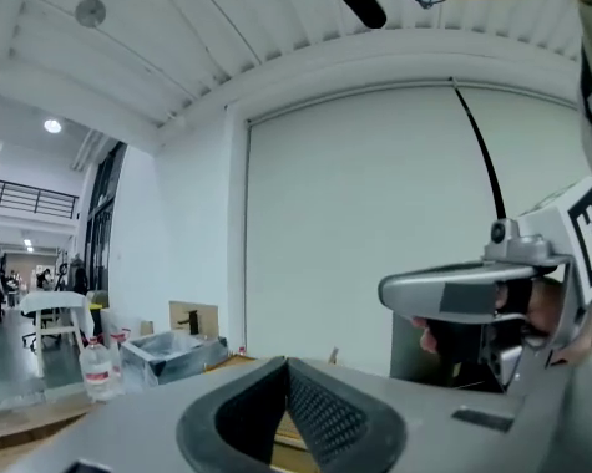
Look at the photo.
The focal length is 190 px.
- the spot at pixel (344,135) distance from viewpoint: 132.4 centimetres
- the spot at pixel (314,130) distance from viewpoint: 142.0 centimetres
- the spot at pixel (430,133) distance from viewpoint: 111.2 centimetres
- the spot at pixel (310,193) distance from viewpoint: 132.4 centimetres
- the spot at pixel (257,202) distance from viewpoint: 146.5 centimetres
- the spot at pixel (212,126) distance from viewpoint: 161.7 centimetres
